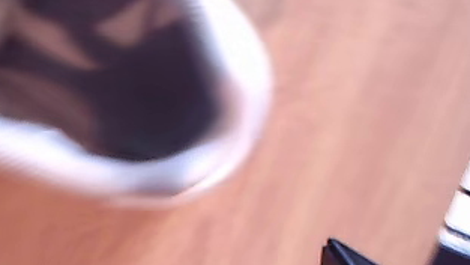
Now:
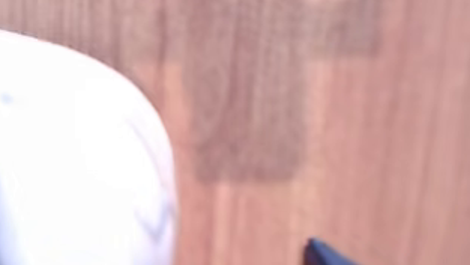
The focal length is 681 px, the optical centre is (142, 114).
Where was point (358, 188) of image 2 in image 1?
[368, 163]
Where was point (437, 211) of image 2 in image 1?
[415, 194]
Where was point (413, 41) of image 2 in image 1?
[431, 77]
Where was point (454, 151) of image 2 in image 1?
[437, 157]
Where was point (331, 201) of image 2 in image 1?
[348, 166]
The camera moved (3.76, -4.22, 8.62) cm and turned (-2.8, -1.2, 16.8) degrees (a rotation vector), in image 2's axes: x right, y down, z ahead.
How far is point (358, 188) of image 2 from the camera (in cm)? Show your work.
In image 1: (368, 163)
Lens distortion: small
Without the rotation = (368, 163) rotated by (2.8, 1.2, -16.8) degrees = (383, 60)
Disparity in y = 60 - 188 = -128 px
Pixels from centre = 60 - 114 = -54 px
Depth = (focal length * move down - pixels from centre * move ahead) / disparity = (681 * (-4.22) - (-54) * 8.62) / (-128) = (-2873.82 - (-465.48)) / (-128) = -2408.34 / (-128) = 18.8 cm
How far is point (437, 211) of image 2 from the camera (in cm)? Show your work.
In image 1: (415, 194)
Lens distortion: small
Without the rotation = (415, 194) rotated by (2.8, 1.2, -16.8) degrees = (438, 77)
Disparity in y = 77 - 211 = -134 px
Pixels from centre = 77 - 114 = -37 px
Depth = (focal length * move down - pixels from centre * move ahead) / disparity = (681 * (-4.22) - (-37) * 8.62) / (-134) = (-2873.82 - (-318.94)) / (-134) = -2554.88 / (-134) = 19.1 cm
